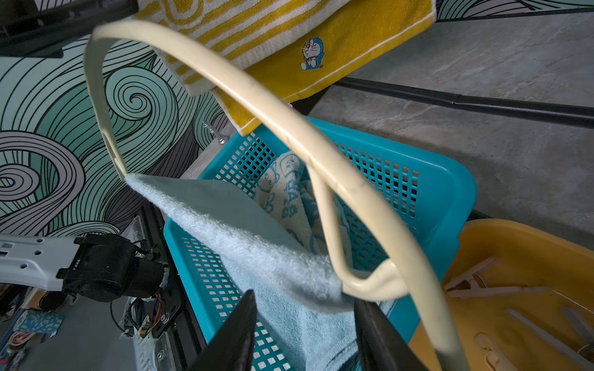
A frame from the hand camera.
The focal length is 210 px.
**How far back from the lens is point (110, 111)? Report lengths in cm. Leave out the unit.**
51.3

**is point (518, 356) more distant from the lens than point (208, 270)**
no

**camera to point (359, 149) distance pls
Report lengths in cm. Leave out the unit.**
25.6

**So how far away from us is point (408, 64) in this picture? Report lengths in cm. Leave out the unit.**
41.4

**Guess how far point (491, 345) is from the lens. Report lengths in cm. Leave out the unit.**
18.9

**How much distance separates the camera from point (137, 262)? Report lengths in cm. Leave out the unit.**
37.7

